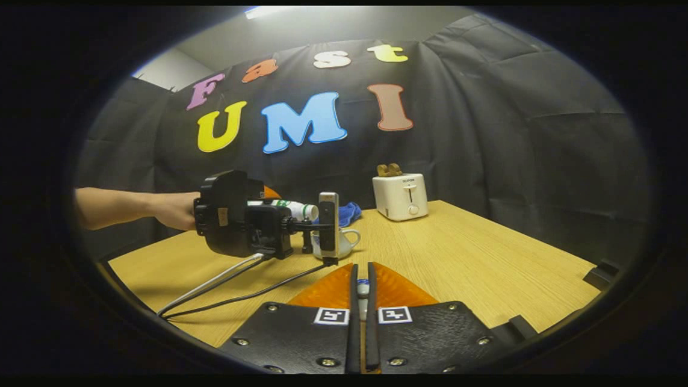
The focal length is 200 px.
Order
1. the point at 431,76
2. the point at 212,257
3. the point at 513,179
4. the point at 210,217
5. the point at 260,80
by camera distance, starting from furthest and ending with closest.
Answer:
1. the point at 260,80
2. the point at 431,76
3. the point at 513,179
4. the point at 212,257
5. the point at 210,217

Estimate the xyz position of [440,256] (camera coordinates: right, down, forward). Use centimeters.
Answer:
(15.8, 11.1, 27.8)

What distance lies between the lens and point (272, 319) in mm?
62

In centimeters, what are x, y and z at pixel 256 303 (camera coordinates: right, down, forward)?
(-11.9, 16.5, 20.8)

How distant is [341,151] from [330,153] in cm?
4.2

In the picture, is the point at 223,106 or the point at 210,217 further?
the point at 223,106

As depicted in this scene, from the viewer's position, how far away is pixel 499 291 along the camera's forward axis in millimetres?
141

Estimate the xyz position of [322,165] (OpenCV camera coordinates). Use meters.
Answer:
(-0.083, -0.127, 0.762)

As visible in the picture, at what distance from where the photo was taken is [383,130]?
0.722 metres

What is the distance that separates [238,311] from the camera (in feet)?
0.603

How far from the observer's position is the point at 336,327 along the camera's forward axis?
0.059m

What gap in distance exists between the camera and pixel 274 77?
2.511 ft

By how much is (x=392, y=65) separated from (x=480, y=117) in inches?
17.64

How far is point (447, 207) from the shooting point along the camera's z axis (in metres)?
0.603

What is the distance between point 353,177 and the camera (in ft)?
2.510

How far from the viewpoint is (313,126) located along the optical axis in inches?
29.18

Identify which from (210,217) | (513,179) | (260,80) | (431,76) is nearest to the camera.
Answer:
(210,217)

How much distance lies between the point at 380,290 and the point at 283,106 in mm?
865

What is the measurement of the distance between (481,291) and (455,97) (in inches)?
30.31

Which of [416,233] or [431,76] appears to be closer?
[416,233]

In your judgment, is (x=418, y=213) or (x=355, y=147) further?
(x=355, y=147)

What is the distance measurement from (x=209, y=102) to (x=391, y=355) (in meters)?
1.267

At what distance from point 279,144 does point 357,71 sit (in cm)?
49.2
